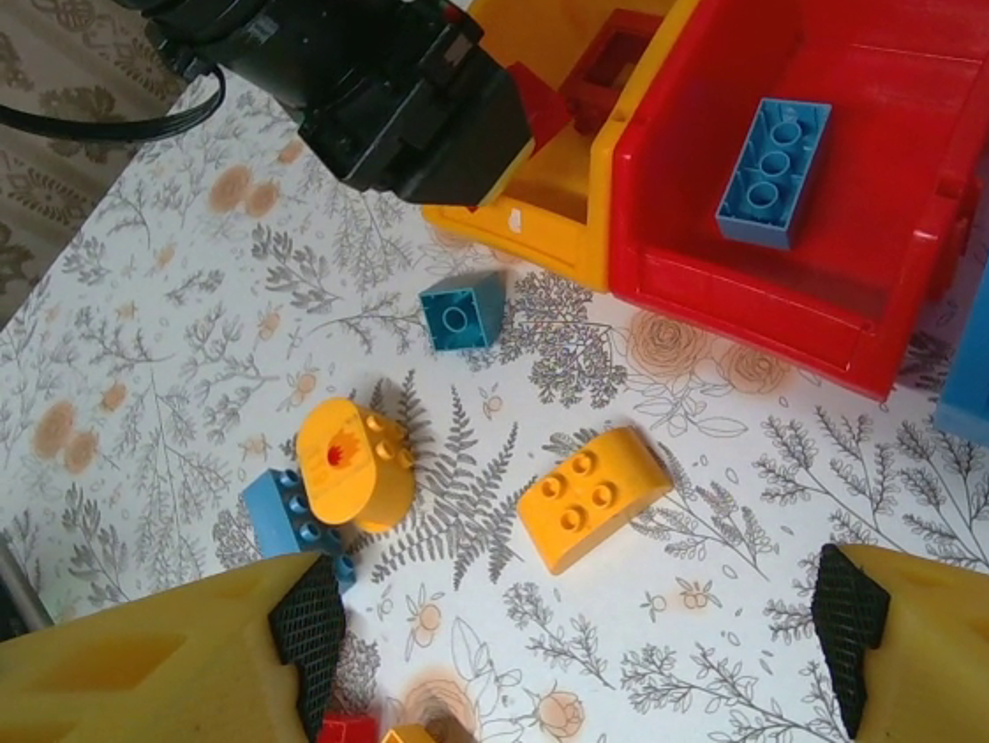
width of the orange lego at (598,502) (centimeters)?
3.4
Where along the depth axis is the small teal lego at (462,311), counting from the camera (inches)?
13.3
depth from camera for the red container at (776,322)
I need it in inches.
10.2
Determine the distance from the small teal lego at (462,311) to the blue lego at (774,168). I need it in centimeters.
16.0
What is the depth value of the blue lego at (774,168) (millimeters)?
305
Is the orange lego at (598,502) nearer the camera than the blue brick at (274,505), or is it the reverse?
orange lego
